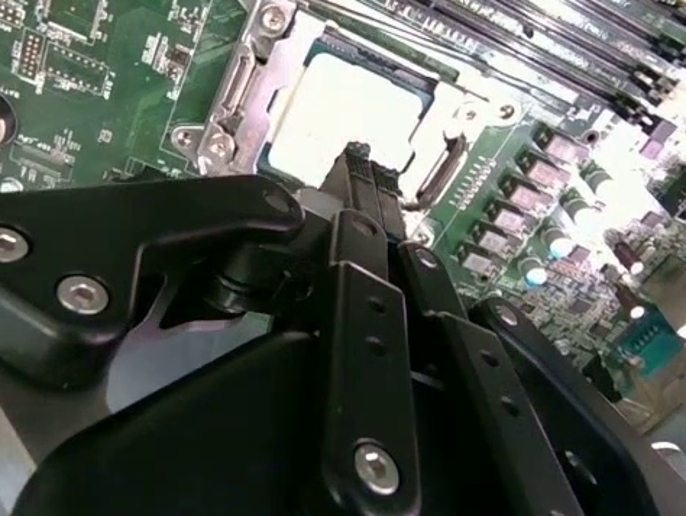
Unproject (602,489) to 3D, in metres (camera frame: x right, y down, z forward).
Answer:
(0.041, 0.036, 0.094)

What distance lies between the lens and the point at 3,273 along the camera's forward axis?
6.6cm

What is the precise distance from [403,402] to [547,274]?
17.2 cm

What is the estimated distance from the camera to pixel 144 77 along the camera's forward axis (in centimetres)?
18.2

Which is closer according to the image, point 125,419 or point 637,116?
point 125,419

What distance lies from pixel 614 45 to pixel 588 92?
0.016 metres

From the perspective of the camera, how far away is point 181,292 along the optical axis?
105 millimetres

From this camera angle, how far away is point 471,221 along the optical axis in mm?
216

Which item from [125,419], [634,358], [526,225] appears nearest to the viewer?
[125,419]

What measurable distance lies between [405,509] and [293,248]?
0.058 meters

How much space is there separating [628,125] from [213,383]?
177 millimetres

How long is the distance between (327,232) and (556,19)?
0.358 feet

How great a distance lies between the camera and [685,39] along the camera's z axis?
17.3cm

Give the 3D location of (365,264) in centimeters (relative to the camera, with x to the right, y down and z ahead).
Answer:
(0.4, 0.1, 10.7)

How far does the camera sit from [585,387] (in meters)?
0.108

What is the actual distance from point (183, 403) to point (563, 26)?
16.2cm

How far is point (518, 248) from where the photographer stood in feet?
0.733

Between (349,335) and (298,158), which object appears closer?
(349,335)

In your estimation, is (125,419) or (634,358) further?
(634,358)

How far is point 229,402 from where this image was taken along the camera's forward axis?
0.072 metres

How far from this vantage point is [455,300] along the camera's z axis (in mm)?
115

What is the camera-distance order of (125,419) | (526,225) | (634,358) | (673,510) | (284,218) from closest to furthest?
(125,419), (673,510), (284,218), (526,225), (634,358)

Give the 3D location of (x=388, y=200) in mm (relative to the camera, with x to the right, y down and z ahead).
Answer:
(11, -14, 145)
